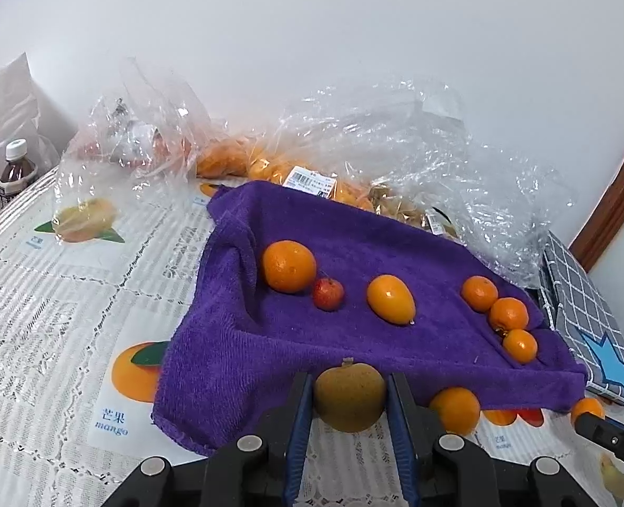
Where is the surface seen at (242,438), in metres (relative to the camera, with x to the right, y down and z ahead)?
(-0.020, 0.049, 0.076)

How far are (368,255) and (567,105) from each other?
1.670 feet

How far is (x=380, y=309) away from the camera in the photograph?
238 millimetres

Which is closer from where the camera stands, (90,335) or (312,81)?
(90,335)

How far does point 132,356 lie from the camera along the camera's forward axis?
149 mm

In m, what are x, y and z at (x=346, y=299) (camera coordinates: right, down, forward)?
(0.027, 0.036, 0.253)

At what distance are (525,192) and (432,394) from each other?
28.0 cm

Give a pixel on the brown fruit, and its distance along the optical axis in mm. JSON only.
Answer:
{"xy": [349, 397], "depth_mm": 104}

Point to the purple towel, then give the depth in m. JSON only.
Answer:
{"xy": [354, 261], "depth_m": 0.311}

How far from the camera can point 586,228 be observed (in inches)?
21.85

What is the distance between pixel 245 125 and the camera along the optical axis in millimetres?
436

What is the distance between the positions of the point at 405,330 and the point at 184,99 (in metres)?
0.320

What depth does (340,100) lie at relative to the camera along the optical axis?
0.424 m

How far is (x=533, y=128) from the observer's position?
454 millimetres

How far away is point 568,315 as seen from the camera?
35.7cm

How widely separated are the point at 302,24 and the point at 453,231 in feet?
1.165

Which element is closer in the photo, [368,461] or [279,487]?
[279,487]

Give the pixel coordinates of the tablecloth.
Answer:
(38,303)

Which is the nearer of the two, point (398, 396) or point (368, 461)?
point (398, 396)

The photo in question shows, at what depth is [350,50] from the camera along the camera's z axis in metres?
0.397
